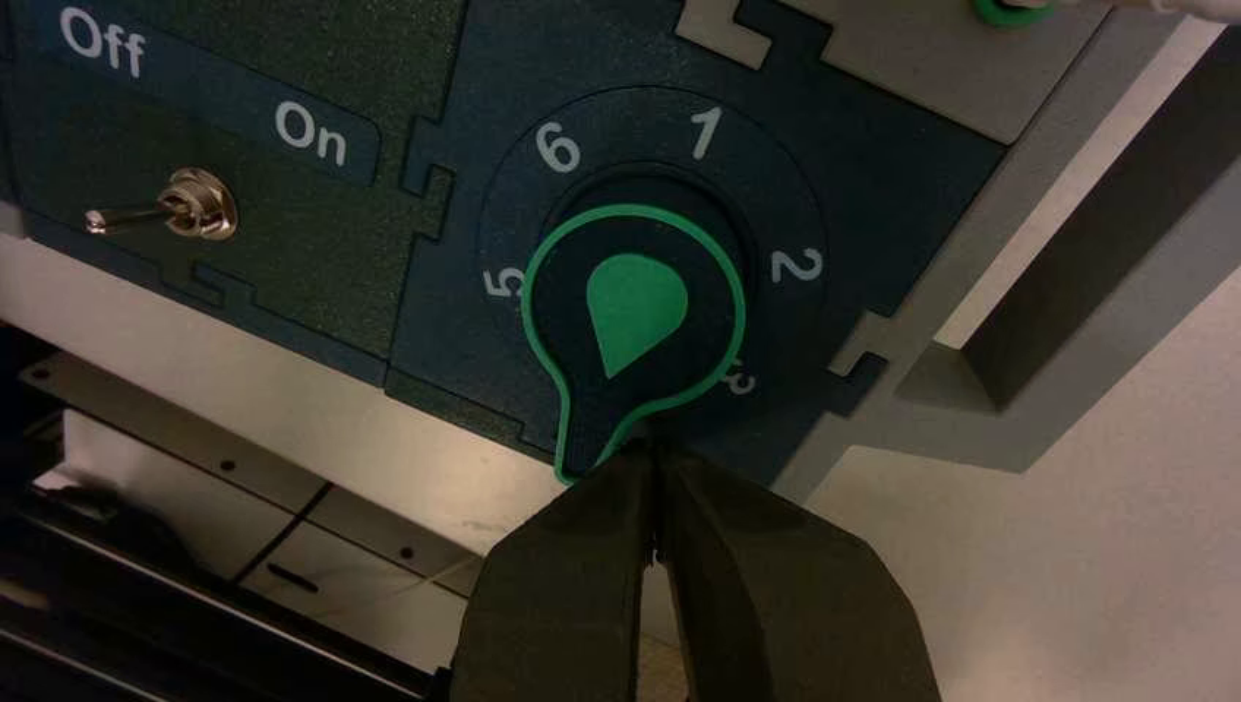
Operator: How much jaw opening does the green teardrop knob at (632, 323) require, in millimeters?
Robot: The green teardrop knob at (632, 323): about 40 millimeters.
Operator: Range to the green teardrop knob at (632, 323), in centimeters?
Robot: About 11.5 centimeters.
